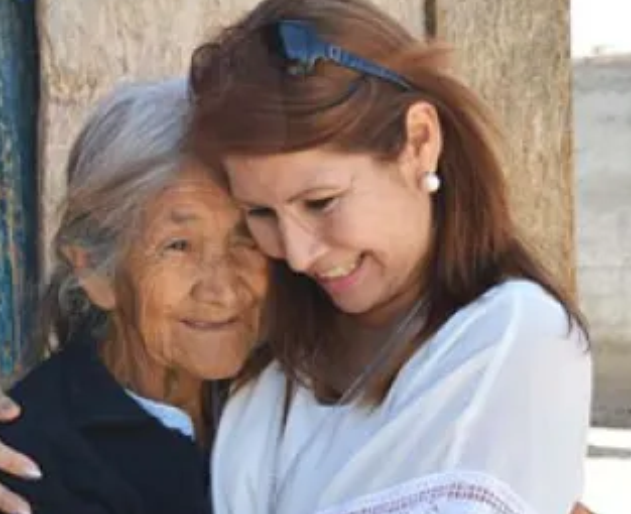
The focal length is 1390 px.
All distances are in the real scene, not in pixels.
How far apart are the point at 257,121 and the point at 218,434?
38 cm

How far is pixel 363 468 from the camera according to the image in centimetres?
143

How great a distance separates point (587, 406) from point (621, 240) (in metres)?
12.3

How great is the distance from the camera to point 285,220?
156cm

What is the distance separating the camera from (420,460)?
1.40 meters

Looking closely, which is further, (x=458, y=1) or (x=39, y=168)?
(x=458, y=1)

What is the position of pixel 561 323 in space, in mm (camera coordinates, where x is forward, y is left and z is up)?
(1502, -266, -72)

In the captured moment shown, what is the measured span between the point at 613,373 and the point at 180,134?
1207 centimetres

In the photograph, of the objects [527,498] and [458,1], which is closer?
[527,498]

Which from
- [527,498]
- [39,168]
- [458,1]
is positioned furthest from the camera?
[458,1]

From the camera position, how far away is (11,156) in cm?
344

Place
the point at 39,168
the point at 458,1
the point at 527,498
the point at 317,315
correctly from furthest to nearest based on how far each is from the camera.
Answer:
the point at 458,1, the point at 39,168, the point at 317,315, the point at 527,498

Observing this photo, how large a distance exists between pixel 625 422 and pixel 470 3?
318 inches

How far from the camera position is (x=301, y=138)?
152cm

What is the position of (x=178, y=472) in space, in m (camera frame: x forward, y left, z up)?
(1.57, 0.16, -0.25)

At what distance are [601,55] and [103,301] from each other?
1257cm

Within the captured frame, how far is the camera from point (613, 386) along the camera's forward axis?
1327cm

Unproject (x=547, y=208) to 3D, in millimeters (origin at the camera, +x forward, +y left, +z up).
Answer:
(5868, -974, 201)

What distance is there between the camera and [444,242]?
1.61m

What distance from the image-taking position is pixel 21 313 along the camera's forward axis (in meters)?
3.47

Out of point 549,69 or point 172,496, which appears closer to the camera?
point 172,496

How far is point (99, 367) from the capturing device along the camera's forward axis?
1.62m

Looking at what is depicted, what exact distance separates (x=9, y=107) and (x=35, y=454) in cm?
204
